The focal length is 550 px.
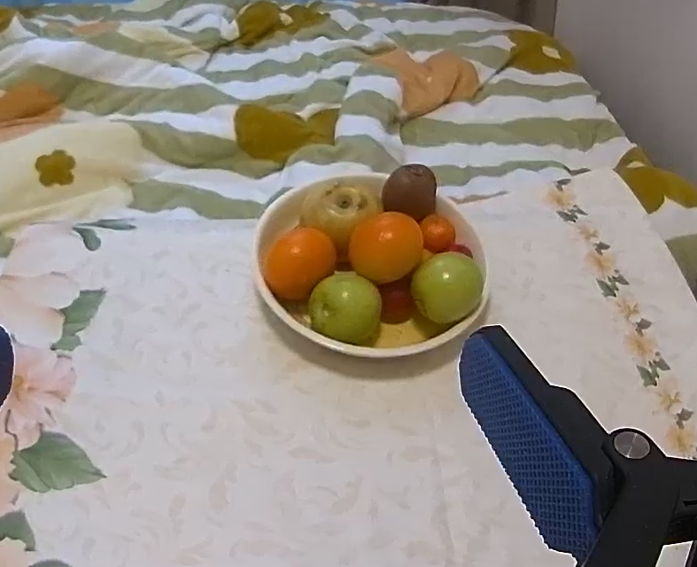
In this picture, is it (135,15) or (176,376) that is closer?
(176,376)

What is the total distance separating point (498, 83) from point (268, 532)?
0.992 m

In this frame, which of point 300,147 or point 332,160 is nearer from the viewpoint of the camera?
point 332,160

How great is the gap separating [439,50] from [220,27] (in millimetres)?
502

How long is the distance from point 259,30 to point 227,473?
1059 millimetres

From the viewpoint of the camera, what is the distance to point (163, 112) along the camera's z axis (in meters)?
0.872

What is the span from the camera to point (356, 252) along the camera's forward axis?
0.409 m

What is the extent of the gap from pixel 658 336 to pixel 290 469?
1.134ft

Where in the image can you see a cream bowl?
(455, 338)

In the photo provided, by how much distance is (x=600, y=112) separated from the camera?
99.9cm

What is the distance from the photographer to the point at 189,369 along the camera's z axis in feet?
1.307

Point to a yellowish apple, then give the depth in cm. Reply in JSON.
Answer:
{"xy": [336, 206], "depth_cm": 44.0}

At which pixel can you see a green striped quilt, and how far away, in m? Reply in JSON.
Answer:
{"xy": [153, 125], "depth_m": 0.828}

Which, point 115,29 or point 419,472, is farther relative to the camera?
point 115,29

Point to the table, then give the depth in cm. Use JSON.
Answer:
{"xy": [243, 499], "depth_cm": 34.1}

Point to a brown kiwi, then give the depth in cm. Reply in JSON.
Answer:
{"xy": [410, 190], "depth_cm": 46.2}

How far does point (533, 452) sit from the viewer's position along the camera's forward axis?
0.092 metres

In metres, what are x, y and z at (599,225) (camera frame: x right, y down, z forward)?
(0.272, -0.049, 0.544)

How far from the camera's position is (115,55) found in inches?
35.69

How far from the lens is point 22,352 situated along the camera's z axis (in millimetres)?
382

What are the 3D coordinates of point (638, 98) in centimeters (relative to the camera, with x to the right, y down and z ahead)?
(71.2, -38.8, 111.8)

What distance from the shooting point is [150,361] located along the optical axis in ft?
1.308
